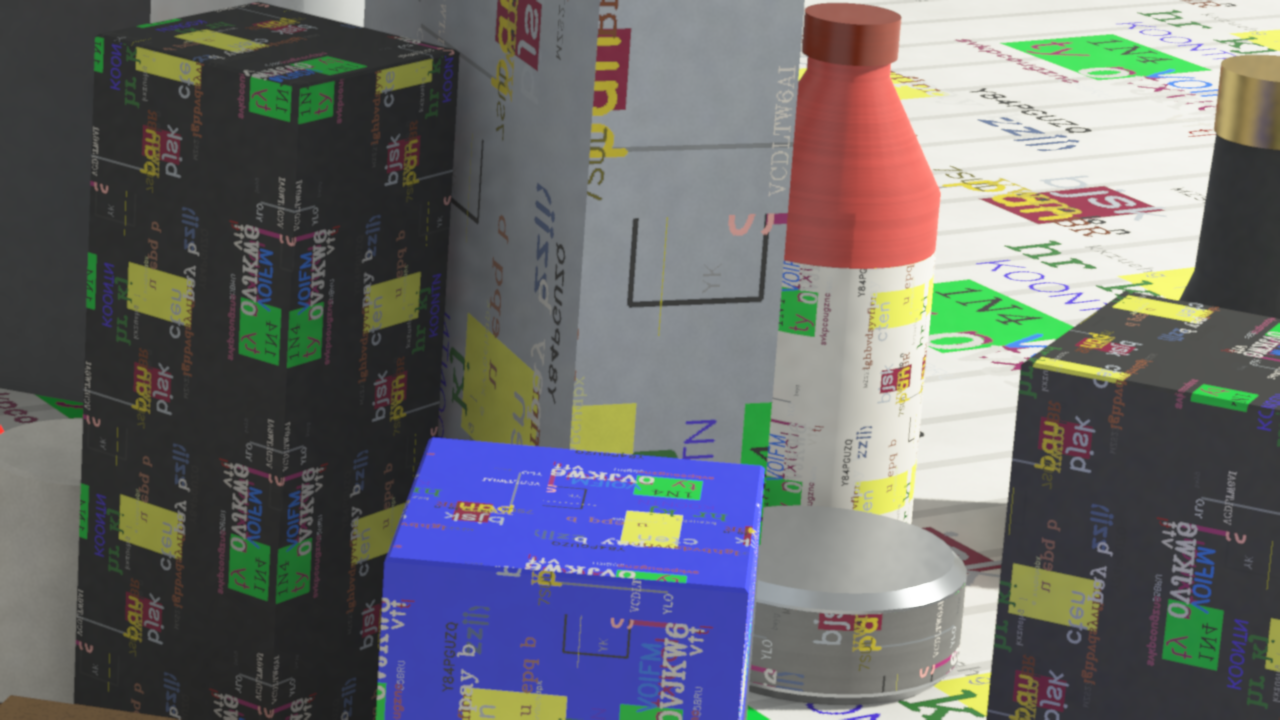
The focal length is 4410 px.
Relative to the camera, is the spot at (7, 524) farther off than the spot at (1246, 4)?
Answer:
No
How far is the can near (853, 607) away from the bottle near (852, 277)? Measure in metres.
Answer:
About 0.12 m apart.
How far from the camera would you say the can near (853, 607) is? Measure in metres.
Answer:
Somewhere near 1.28 m.
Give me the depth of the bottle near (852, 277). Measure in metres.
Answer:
I'd say 1.35 m.
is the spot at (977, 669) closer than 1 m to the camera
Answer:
No
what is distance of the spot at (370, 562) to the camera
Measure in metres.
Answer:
It's roughly 1.18 m from the lens.
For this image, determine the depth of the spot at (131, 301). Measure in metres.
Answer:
1.16 m, roughly.
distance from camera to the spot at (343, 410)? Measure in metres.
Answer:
That's 1.16 m.
